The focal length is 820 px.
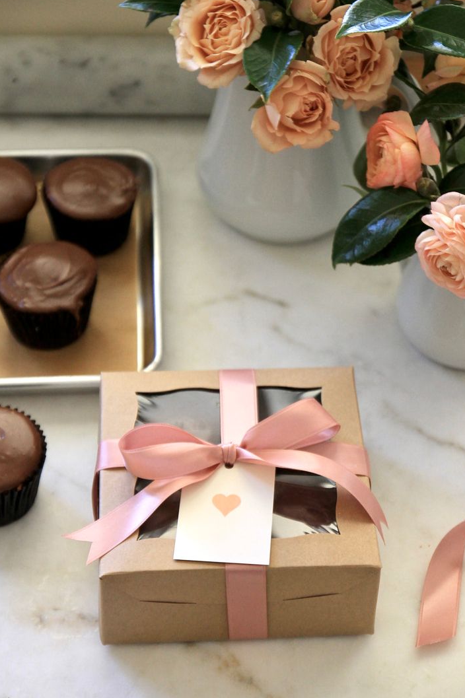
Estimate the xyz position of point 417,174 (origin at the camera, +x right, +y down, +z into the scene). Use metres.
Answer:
(0.17, -0.16, 0.74)

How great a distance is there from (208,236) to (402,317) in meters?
0.26

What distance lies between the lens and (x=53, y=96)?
1.08 meters

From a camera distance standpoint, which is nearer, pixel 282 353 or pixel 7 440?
pixel 7 440

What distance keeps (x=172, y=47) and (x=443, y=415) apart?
22.5 inches

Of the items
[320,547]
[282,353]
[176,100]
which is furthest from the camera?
[176,100]

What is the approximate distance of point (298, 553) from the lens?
2.16 feet

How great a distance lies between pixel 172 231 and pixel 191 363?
0.67 feet

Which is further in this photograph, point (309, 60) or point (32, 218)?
point (32, 218)

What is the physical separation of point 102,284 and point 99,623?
40 cm

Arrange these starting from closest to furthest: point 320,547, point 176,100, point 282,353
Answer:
point 320,547, point 282,353, point 176,100

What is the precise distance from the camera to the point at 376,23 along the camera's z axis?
0.66 metres

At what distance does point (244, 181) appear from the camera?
92cm

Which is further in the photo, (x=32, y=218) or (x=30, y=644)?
(x=32, y=218)

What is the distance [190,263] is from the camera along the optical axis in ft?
3.22

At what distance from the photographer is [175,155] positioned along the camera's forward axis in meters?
1.09

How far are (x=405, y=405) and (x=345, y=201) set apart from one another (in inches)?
9.8

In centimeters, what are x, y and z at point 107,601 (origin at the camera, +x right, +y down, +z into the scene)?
(-10, 20, 66)

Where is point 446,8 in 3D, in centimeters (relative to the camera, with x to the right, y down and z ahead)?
(18, -28, 69)

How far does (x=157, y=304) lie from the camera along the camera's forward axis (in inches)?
35.4

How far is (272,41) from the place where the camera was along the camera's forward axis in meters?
0.72

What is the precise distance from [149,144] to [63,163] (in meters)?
0.16

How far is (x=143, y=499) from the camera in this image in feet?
2.23
